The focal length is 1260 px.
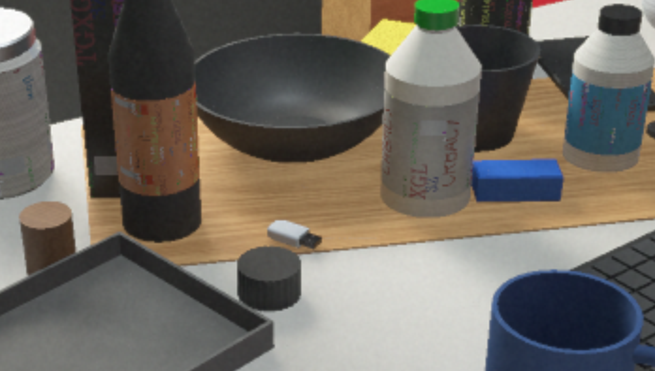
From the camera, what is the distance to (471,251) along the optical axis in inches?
35.95

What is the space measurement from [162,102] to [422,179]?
20.2 centimetres

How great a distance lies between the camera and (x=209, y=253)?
902 millimetres

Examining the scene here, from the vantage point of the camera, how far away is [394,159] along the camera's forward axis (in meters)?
0.937

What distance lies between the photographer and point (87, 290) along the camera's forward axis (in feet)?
2.797

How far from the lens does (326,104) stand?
3.574 feet

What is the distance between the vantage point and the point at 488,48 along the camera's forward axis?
42.03 inches

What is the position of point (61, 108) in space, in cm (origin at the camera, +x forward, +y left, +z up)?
(268.6, 57.5, 17.0)

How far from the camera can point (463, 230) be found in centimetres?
93.3

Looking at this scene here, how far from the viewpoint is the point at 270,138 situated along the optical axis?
0.958m

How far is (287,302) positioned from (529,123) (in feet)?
1.084

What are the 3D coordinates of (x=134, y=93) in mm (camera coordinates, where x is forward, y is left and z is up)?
(854, 131, 64)
